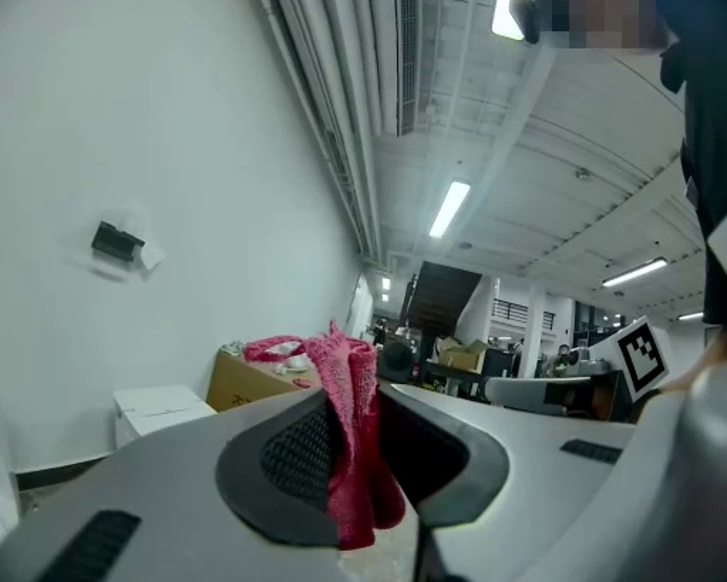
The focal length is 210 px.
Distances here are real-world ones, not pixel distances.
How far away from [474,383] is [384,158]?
10.257 ft

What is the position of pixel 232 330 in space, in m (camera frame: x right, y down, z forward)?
(-0.833, 0.260, 1.235)

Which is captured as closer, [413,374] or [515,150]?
[515,150]

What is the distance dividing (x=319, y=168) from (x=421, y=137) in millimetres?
983

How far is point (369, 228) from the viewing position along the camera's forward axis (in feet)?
9.620

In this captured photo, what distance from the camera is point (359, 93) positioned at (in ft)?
3.608

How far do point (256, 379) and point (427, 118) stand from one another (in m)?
2.272

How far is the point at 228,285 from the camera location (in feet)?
3.685

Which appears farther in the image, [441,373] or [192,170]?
[441,373]

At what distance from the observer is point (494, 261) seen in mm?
3273

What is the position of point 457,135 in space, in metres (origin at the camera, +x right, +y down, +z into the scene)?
(0.832, -1.349, 1.545)

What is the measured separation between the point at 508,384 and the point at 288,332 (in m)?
2.017

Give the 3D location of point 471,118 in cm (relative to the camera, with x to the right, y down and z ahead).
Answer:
(88.9, -138.6, 135.0)

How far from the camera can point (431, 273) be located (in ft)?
12.866

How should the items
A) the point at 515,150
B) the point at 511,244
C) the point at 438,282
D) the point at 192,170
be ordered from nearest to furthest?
the point at 192,170 → the point at 515,150 → the point at 511,244 → the point at 438,282

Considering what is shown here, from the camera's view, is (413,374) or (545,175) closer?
(545,175)

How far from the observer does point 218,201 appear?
90.1 cm

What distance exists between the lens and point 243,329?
1347 mm

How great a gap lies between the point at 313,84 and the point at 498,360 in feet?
13.436

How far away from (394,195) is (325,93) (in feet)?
4.953

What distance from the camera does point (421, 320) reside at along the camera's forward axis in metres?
4.481

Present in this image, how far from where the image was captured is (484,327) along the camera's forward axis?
130.64 inches

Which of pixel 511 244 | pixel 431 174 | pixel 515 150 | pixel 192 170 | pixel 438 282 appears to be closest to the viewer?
pixel 192 170
